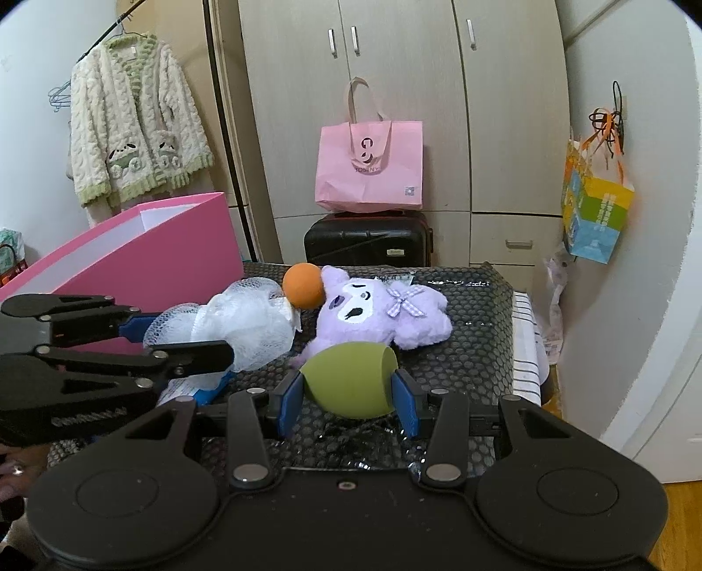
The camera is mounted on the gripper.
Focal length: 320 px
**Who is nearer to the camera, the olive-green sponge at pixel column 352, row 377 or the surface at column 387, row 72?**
the olive-green sponge at pixel column 352, row 377

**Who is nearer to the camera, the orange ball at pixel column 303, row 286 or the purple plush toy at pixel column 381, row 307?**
the purple plush toy

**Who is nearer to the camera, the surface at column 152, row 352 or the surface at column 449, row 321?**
the surface at column 152, row 352

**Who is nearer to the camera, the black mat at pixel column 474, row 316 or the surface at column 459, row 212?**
the black mat at pixel column 474, row 316

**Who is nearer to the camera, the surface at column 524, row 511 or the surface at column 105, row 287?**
the surface at column 524, row 511

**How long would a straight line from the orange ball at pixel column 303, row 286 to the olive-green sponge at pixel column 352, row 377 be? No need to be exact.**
15 cm

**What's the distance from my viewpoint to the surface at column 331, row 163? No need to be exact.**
90 cm

